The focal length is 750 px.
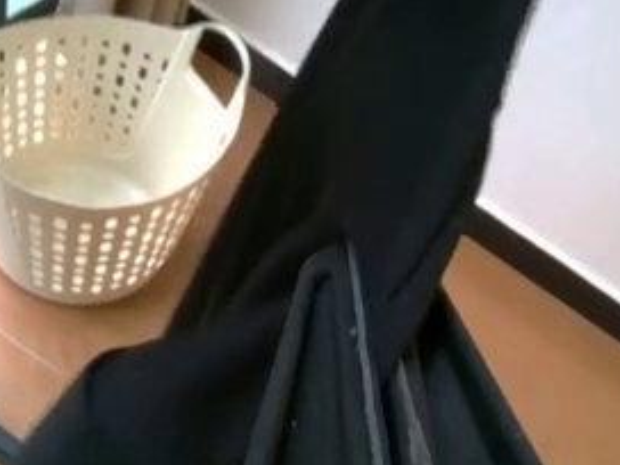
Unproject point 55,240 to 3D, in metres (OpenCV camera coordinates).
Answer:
(-0.362, 0.013, 1.053)

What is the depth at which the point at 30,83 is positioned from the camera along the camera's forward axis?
1230 millimetres

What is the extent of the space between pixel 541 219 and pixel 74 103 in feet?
3.164

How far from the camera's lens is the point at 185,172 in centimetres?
130.7

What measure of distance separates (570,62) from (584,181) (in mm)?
248

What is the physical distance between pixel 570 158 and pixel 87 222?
37.20 inches

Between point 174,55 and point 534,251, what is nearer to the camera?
point 174,55

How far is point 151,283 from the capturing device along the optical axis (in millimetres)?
1320

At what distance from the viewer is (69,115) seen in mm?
1321

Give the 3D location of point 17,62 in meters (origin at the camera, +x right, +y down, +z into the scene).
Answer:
(-0.457, -0.263, 1.176)

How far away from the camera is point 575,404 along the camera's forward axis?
1.493m

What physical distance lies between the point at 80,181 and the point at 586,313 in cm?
110.5

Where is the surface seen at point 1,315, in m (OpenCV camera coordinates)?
(-0.504, 0.137, 1.194)

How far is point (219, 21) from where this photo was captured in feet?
5.448

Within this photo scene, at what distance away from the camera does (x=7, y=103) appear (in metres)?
1.214

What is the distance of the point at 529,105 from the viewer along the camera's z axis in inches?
57.14

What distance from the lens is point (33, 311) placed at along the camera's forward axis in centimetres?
121.8

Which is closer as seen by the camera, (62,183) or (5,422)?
(5,422)

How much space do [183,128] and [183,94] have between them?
60mm

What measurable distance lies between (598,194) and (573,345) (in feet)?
1.105
